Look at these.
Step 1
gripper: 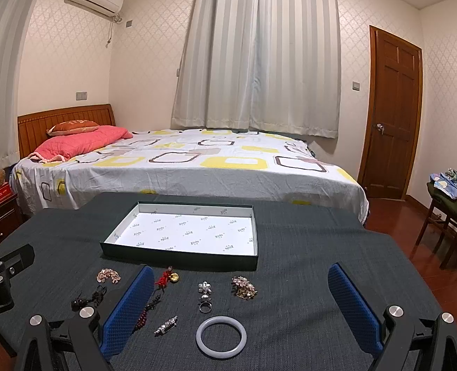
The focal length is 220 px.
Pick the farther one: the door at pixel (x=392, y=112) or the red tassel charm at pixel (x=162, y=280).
The door, by depth.
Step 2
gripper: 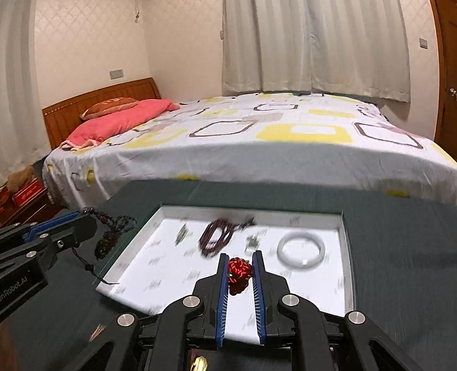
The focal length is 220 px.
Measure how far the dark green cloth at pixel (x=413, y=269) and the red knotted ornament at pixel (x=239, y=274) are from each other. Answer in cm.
About 26.5 cm apart.
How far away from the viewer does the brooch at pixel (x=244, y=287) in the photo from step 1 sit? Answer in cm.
About 31.8 cm.
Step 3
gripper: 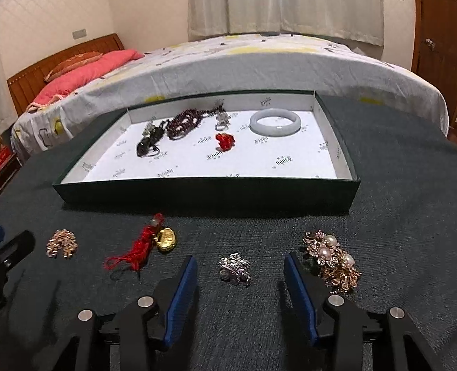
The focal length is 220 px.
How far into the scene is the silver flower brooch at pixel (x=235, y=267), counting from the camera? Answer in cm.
Around 12.9 cm.
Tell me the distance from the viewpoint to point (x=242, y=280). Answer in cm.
12.9 cm, roughly.
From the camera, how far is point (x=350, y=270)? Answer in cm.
11.2 cm, roughly.
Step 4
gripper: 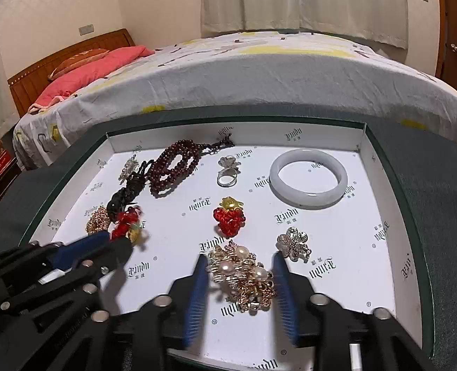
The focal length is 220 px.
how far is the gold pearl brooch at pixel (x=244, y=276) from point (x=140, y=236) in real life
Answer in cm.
Best guess: 9.3 cm.
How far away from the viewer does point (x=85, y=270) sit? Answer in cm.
8.7 cm or so.
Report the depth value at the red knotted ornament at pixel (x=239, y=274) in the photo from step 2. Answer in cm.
11.8 cm.
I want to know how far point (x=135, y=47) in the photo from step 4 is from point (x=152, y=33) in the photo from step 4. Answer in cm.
Best guess: 58.8 cm.
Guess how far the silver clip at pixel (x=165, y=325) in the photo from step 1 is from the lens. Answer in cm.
24.3 cm.
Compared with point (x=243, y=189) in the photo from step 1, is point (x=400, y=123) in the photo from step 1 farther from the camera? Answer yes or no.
Yes.
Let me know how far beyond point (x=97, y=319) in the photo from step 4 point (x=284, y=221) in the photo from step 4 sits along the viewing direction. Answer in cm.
That's about 9.1 cm.
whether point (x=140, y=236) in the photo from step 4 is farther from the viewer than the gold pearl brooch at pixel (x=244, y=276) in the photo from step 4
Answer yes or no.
Yes.
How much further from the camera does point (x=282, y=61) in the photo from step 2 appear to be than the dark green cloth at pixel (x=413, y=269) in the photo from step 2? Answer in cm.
By about 131.8 cm.
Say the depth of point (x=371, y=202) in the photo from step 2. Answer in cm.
It's roughly 37.8 cm from the lens.
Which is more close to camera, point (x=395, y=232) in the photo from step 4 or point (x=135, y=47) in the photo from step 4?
Point (x=395, y=232) in the photo from step 4 is nearer.
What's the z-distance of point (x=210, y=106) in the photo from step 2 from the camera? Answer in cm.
Close to 140.8 cm.
